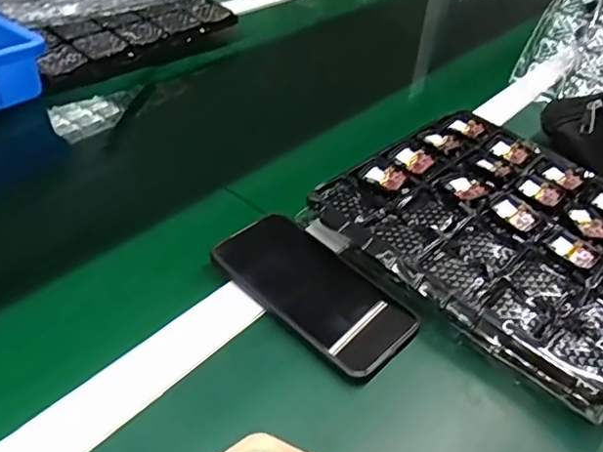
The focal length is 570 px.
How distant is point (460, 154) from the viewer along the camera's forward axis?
0.56 m

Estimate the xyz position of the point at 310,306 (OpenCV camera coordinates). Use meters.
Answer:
(0.007, 0.059, 0.422)

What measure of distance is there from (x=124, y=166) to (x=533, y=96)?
1.784ft

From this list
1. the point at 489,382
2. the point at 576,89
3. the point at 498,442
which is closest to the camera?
the point at 498,442

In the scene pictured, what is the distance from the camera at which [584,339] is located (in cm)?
40.0

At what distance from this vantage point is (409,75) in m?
1.50

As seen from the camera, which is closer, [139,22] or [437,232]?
[437,232]

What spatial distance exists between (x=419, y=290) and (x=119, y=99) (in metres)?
0.62

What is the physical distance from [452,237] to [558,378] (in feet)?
0.48

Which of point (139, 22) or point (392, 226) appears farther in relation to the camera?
point (139, 22)

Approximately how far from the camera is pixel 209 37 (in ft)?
2.60

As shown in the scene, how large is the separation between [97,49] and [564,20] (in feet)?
2.01

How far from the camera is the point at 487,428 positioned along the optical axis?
14.60 inches

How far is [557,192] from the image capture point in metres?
0.52

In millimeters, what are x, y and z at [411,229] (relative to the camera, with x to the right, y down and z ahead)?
(94, 3, 478)

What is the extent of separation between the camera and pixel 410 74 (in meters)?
1.51

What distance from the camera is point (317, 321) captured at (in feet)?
1.34

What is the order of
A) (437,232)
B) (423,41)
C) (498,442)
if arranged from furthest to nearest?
(423,41) > (437,232) > (498,442)

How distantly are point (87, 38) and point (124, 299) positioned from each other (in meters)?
0.32

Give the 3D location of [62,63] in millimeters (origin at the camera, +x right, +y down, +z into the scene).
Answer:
(-270, -184, 668)

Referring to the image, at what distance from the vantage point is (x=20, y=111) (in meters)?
0.66

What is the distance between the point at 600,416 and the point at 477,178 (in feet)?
0.79
